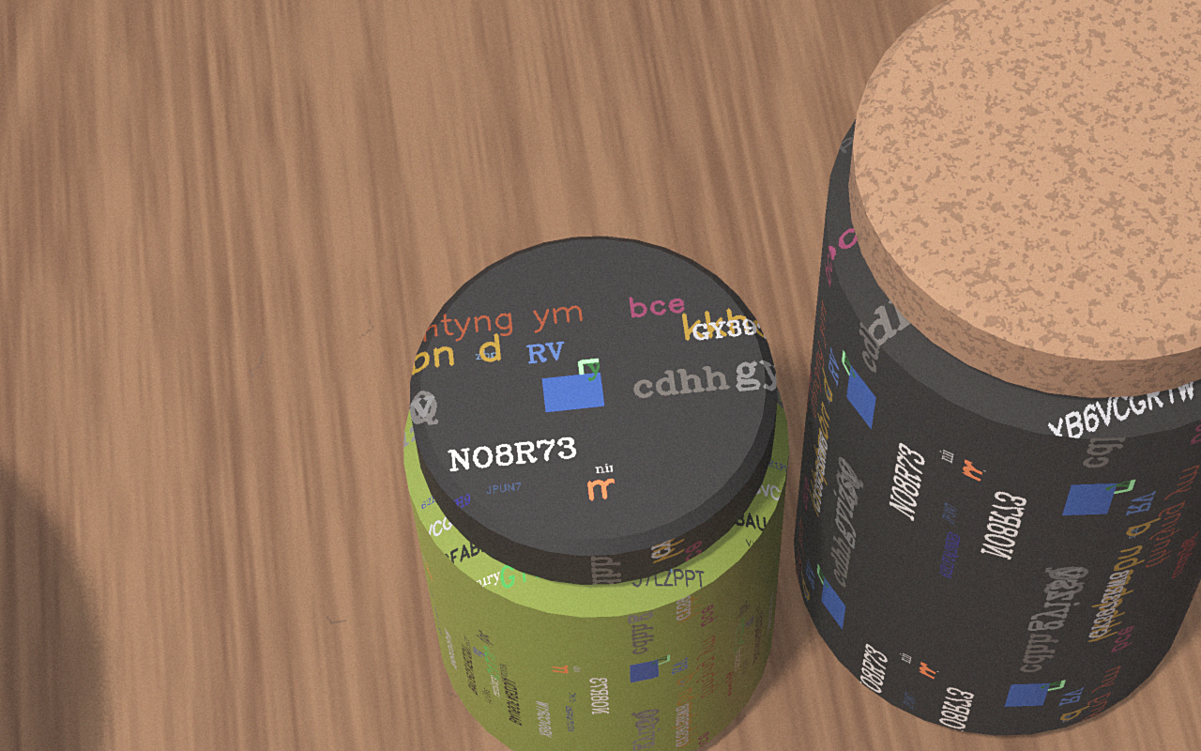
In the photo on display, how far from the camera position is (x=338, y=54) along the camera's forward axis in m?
0.575

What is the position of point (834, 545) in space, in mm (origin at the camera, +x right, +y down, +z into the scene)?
(43, 31, 455)

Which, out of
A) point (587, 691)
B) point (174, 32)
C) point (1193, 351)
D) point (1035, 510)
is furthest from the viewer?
point (174, 32)

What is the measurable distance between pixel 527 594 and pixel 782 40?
0.202m

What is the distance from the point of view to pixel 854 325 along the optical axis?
392 millimetres

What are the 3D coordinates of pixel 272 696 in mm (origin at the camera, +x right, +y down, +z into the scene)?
(-65, 64, 495)

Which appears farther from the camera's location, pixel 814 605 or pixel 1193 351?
pixel 814 605

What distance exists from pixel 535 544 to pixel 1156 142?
11.7 cm

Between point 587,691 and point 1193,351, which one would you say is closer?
point 1193,351

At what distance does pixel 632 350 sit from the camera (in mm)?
418

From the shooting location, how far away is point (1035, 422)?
0.377m

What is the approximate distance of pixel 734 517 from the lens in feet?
1.354

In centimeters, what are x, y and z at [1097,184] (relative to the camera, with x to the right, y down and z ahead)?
(7.5, -2.9, 37.6)

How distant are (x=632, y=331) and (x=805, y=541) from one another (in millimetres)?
78

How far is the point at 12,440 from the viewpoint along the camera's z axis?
525 millimetres

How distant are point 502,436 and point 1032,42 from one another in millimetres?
107

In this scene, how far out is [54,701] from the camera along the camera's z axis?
1.625 ft

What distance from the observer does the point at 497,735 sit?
1.576 ft

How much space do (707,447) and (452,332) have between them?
0.159 ft

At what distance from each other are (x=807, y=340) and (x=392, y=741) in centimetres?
12.5

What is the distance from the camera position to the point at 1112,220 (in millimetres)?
372

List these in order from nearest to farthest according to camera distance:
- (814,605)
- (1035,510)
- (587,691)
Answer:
(1035,510) → (587,691) → (814,605)

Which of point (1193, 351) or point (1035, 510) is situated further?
point (1035, 510)
